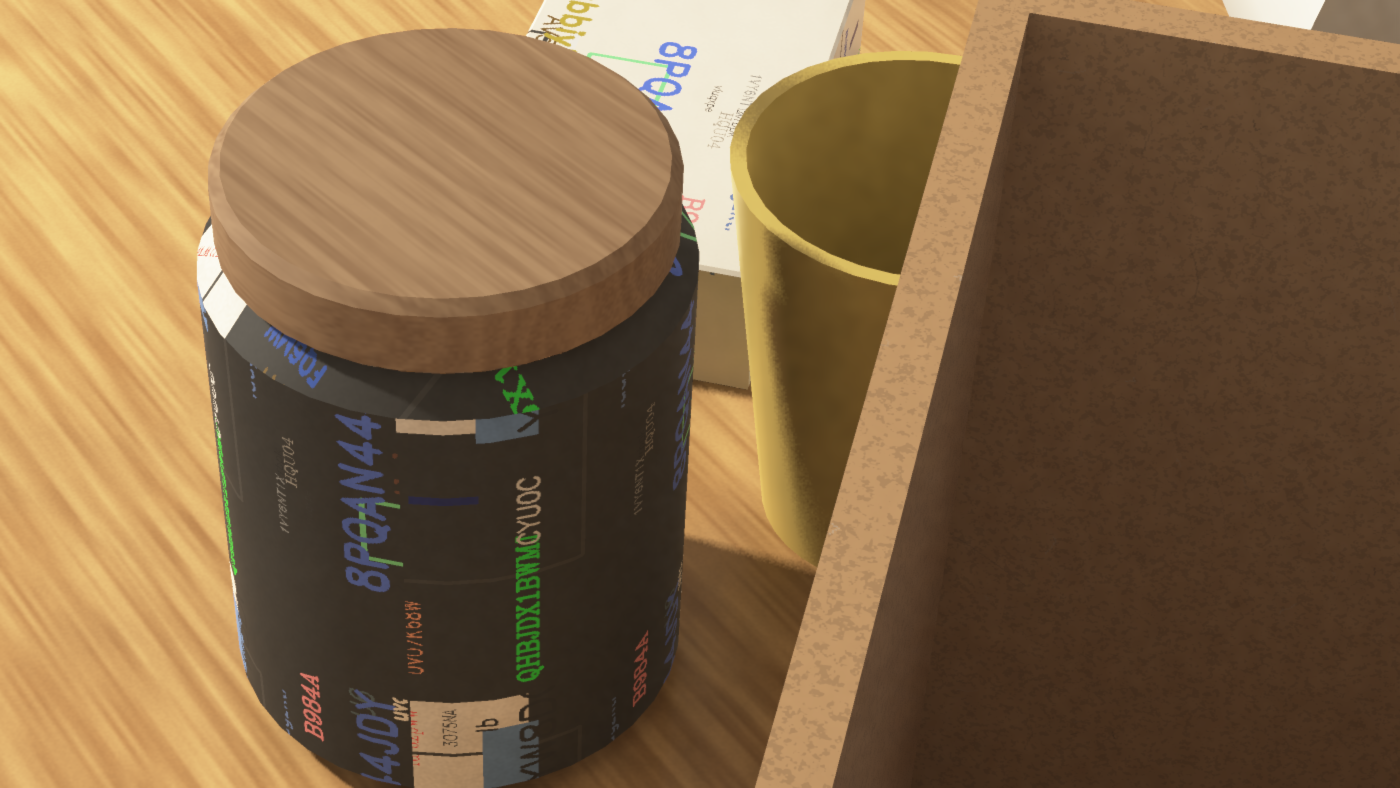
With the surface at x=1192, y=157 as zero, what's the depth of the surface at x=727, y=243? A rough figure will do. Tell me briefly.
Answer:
That's about 0.17 m.
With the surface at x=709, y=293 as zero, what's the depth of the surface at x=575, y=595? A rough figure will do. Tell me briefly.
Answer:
That's about -0.10 m.
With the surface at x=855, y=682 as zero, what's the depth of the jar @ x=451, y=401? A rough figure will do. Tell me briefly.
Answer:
That's about 0.14 m.
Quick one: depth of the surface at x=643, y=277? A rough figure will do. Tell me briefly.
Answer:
About 0.40 m from the camera.
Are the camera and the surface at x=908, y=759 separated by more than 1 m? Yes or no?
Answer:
No
